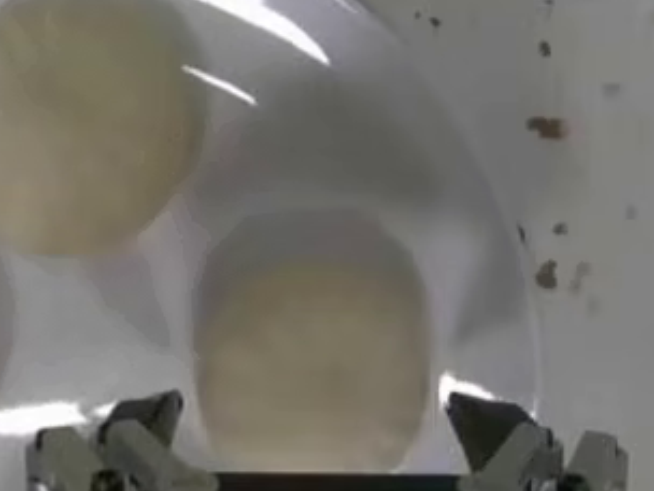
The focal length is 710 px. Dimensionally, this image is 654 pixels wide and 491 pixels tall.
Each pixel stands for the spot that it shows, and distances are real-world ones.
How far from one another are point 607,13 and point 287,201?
0.139 metres

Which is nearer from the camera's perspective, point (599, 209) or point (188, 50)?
point (188, 50)

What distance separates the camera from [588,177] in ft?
0.887

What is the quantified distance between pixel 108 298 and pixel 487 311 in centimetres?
13.5

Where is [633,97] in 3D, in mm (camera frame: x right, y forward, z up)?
(115, 271, 55)

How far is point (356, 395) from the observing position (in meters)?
0.264

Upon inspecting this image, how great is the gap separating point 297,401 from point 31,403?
95mm

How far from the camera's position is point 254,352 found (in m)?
0.258

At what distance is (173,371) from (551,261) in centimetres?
14.8

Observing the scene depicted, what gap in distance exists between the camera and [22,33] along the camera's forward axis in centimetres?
22.2

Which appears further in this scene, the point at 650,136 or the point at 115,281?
the point at 650,136

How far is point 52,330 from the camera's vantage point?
23.7 centimetres

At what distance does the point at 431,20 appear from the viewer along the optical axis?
258 mm

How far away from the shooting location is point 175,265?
243 millimetres

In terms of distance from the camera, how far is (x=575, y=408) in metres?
0.274

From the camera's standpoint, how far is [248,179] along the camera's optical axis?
0.811 feet

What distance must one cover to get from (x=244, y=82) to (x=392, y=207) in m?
0.068

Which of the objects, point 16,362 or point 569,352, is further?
point 569,352

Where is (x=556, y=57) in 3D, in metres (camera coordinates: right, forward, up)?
(0.084, 0.266, 0.070)

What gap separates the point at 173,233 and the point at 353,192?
0.065 metres

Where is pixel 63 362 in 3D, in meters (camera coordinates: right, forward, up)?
(-0.092, 0.240, -0.041)
